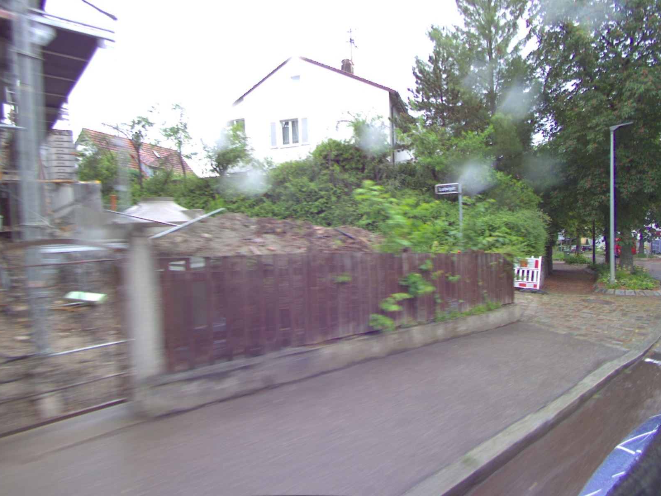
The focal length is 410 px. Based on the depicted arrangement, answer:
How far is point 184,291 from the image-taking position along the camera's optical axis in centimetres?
323

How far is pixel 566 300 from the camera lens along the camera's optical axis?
11.5 m

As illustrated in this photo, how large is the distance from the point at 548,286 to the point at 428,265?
36.5 feet

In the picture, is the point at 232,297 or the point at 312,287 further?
the point at 232,297

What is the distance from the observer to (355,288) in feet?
15.2

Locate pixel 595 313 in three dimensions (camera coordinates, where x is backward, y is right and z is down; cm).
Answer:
(-932, 570, 136)

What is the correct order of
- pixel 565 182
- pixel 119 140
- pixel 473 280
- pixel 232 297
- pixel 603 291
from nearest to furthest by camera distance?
pixel 119 140, pixel 232 297, pixel 473 280, pixel 603 291, pixel 565 182

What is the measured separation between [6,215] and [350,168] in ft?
40.5

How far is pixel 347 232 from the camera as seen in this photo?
7595 mm

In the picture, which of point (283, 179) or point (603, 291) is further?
point (283, 179)

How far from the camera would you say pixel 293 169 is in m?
16.9

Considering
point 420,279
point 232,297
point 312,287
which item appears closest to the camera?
point 312,287

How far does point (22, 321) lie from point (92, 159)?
60.4ft

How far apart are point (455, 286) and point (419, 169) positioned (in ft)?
30.7

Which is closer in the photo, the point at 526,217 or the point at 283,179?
the point at 526,217

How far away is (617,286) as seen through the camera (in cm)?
1394

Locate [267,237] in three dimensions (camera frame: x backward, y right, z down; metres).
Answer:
(-7.29, -1.14, -0.19)

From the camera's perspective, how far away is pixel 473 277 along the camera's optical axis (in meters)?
6.72

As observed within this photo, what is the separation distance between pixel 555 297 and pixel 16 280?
12.6 meters

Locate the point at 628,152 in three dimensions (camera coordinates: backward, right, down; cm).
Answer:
(-1475, 1012, -313)

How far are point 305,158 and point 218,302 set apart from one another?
12.2 m

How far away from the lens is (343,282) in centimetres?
454

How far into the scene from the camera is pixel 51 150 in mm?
18446
